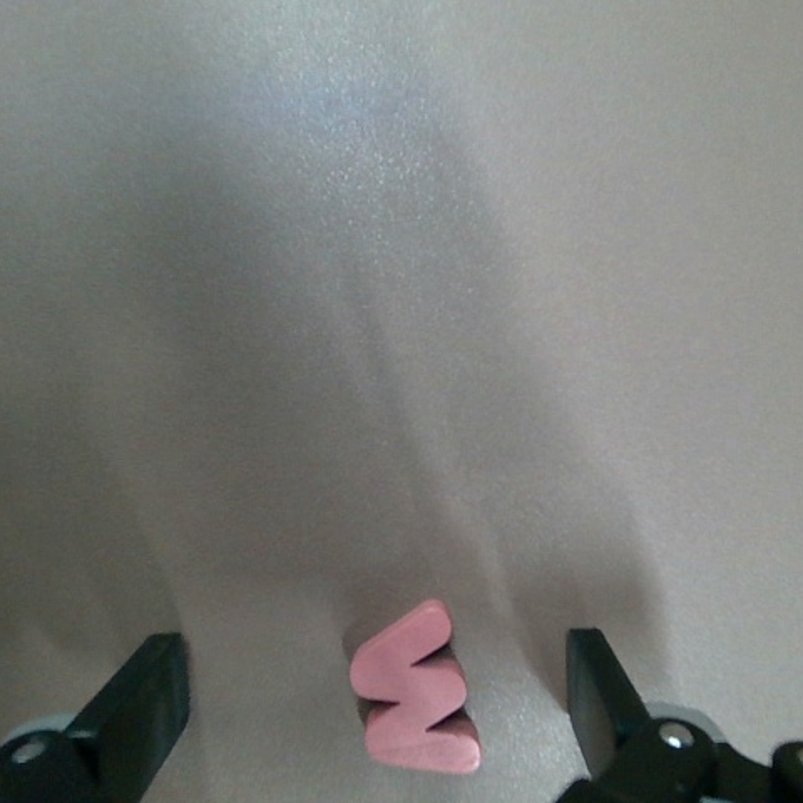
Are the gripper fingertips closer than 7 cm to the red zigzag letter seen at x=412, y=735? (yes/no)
Yes

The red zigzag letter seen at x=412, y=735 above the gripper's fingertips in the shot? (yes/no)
No

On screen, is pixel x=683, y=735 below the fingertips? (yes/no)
Yes

